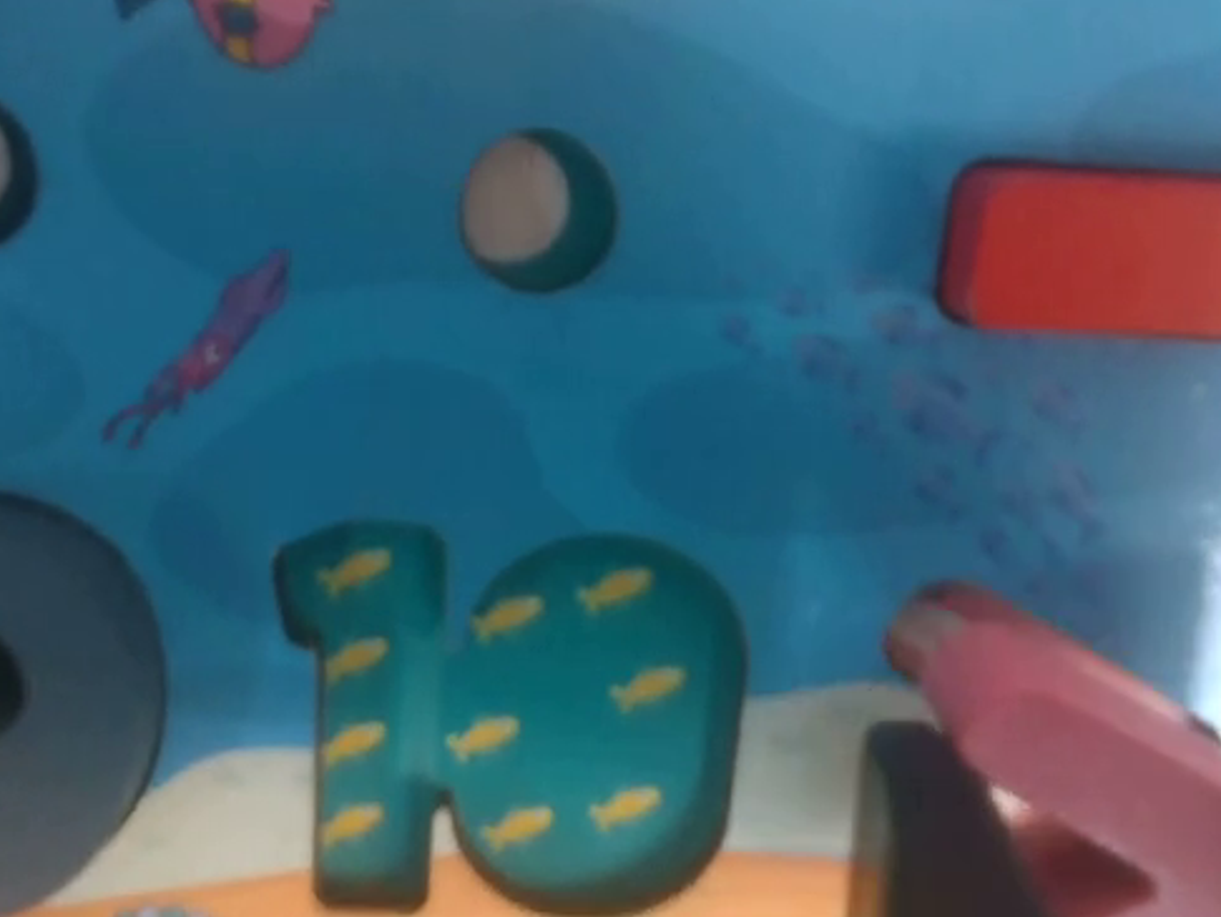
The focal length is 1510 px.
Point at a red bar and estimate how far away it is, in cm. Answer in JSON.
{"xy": [1161, 249], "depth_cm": 12.1}
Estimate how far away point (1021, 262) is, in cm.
12.1
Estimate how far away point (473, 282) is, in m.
0.127
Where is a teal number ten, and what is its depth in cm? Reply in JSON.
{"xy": [516, 719], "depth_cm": 14.1}
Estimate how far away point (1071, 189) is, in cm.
11.9
